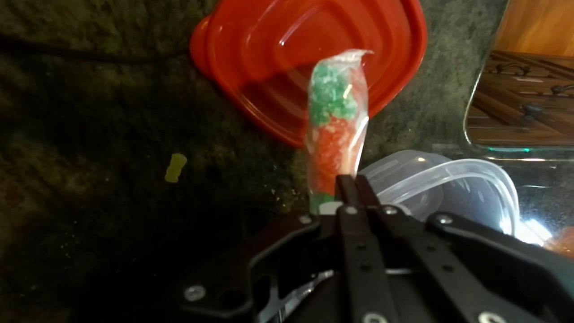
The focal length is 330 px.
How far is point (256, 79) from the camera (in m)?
0.263
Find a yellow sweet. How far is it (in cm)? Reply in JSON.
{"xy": [176, 167], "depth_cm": 30.2}
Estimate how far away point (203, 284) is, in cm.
8.8
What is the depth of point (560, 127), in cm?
48.6
